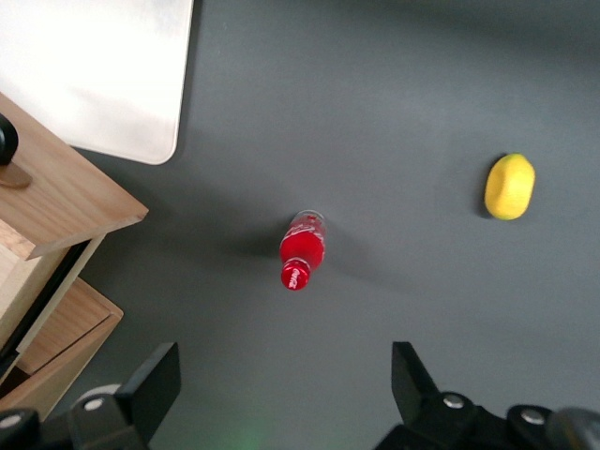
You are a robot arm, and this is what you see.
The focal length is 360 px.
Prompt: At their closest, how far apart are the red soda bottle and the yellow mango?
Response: 21.3 cm

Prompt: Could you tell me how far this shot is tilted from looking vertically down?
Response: 16 degrees

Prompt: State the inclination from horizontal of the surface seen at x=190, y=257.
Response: 0 degrees

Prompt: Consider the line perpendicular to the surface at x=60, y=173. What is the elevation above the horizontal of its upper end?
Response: 6 degrees

